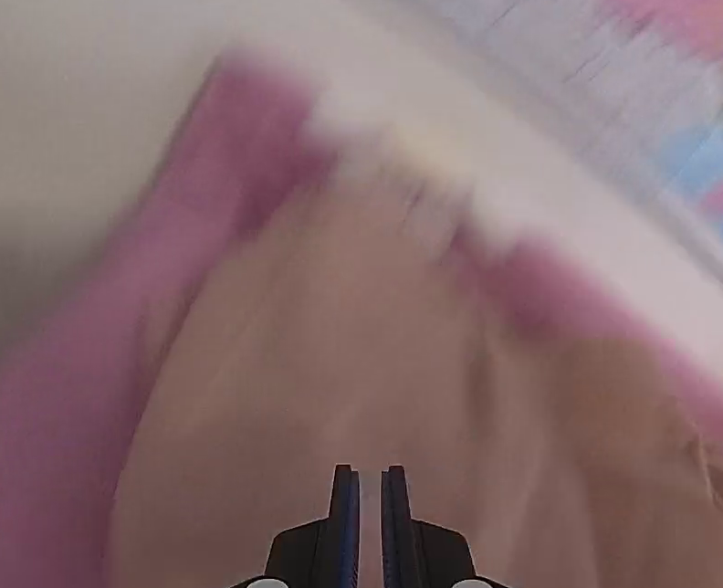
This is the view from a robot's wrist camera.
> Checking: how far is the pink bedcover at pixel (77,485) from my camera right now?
17.6 cm
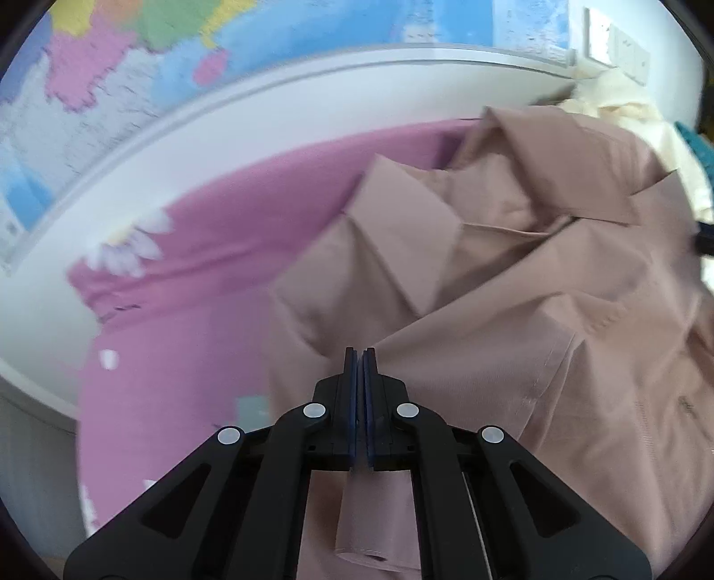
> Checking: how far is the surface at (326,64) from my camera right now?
18.0 cm
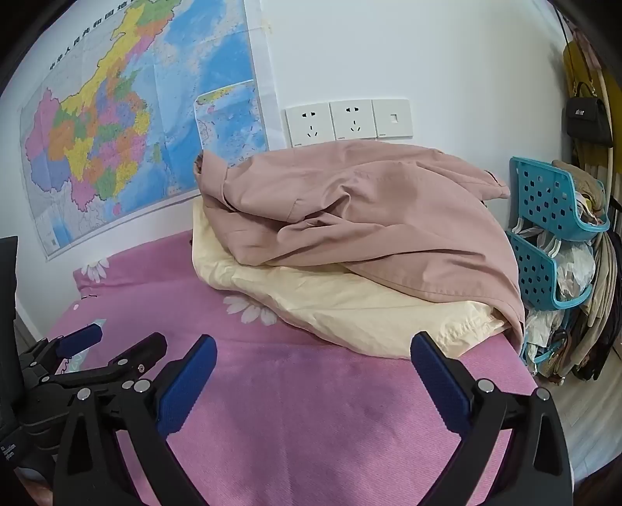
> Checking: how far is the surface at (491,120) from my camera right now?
41.1 cm
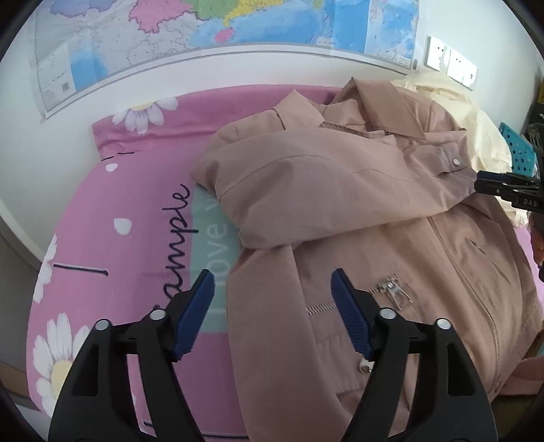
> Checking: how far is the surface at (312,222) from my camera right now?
16.3 cm
